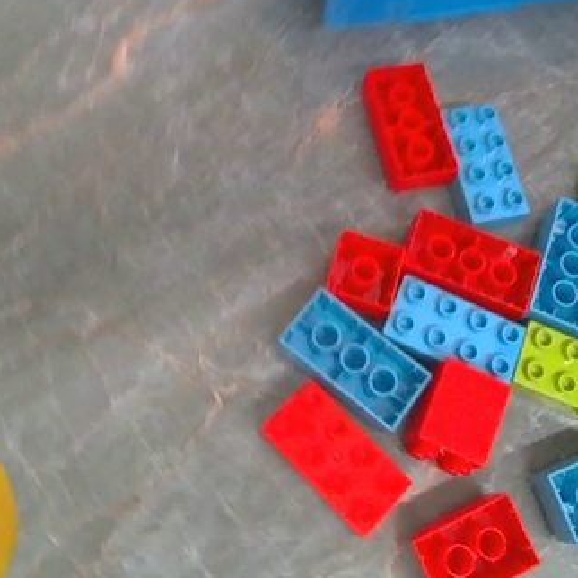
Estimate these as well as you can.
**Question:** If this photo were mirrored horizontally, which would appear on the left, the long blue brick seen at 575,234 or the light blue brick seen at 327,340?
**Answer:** The long blue brick.

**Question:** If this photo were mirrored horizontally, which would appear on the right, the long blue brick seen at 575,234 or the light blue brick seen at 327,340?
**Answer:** The light blue brick.

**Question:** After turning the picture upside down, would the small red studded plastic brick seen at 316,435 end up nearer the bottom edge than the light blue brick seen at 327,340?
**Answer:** No.

